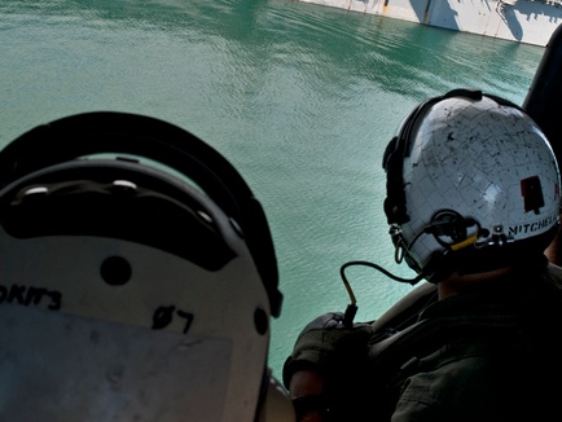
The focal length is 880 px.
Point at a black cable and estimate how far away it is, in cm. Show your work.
Position in the image: (352, 295)
Opposite edges: (347, 294), (421, 276)
Span in the image = √((421 - 347)² + (294 - 276)²) = 76 px
Real span ≈ 12.4 cm
Depth = focal length × real span / span in the image = 880 × 12.4 / 76 = 143.6 cm
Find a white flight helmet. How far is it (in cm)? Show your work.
Position in the image: (468, 183)
Opposite edges: (412, 268), (518, 106)
Span in the image = √((518 - 412)² + (268 - 106)²) = 194 px
Real span ≈ 26.2 cm
Depth = focal length × real span / span in the image = 880 × 26.2 / 194 = 118.8 cm
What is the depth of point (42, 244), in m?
0.674
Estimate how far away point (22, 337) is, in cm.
65.7
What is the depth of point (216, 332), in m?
0.685
